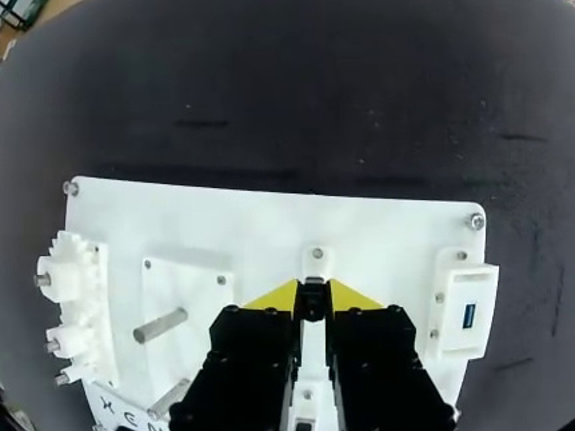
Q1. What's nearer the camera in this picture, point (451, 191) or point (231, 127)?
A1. Point (451, 191).

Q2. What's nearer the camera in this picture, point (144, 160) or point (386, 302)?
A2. Point (386, 302).

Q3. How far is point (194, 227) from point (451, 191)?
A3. About 150 mm.

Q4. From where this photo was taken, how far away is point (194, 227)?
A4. About 158 mm.

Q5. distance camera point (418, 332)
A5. About 136 mm.

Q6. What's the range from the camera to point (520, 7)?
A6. About 130 mm.

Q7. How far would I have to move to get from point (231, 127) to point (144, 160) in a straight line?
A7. About 68 mm.

